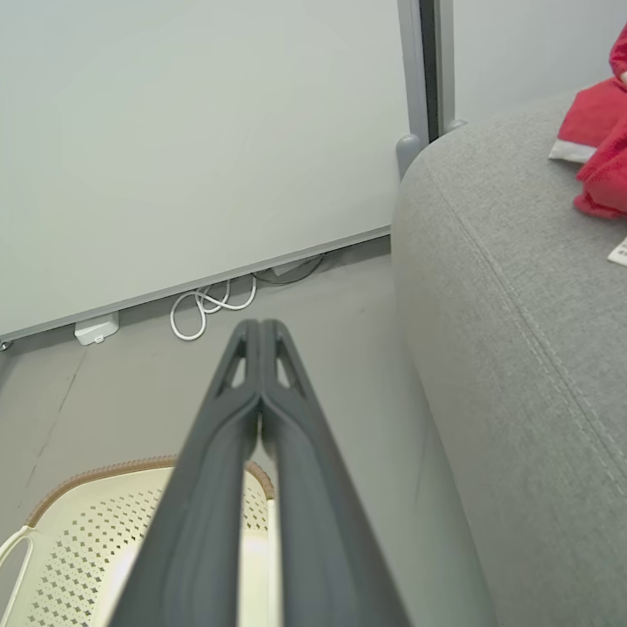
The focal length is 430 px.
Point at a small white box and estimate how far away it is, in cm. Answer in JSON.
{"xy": [98, 327], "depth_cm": 94.3}
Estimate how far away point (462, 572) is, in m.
0.442
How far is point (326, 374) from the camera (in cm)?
69.1
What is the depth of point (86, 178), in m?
0.720
